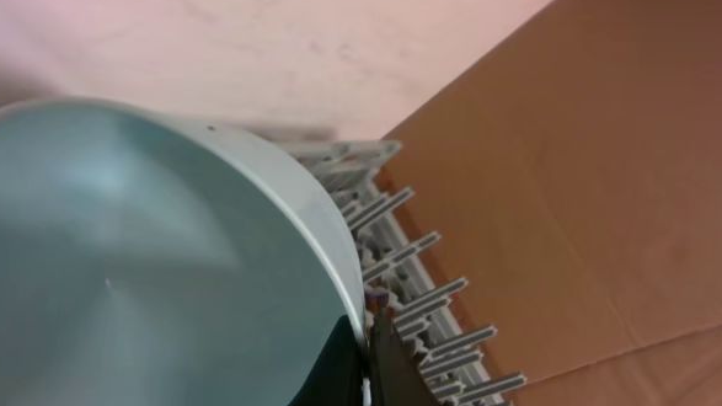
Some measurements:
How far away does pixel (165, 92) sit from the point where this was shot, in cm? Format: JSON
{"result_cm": 30.0}

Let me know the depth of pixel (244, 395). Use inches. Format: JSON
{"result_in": 5.5}

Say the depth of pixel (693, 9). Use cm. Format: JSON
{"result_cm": 41.1}

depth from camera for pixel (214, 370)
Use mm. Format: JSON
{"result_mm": 144}

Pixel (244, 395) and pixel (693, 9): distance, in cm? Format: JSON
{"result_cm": 54.1}

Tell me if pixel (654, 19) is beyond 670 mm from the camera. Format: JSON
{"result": false}

